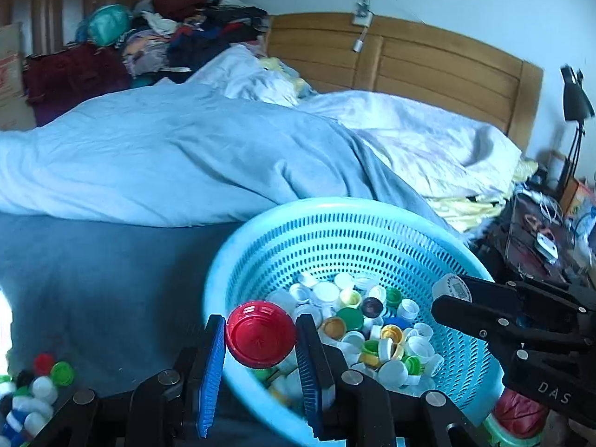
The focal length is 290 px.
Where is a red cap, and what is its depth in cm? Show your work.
Position in the image: (260, 332)
Edge pixels: (260, 300), (260, 369)
Size in pixels = 369 − 300 = 69 px
Actual size ≈ 2.9 cm
Distance = focal length × actual size ÷ size in pixels = 290 × 2.9 ÷ 69 = 12.2 cm
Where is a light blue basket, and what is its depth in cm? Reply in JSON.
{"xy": [279, 230], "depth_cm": 37.9}
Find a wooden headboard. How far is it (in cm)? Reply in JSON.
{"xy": [419, 58], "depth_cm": 80.4}
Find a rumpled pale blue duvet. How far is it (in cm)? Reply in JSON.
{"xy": [163, 161], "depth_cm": 60.6}
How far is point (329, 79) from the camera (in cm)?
114.1
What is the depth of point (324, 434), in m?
0.064
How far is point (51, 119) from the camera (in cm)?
106.4
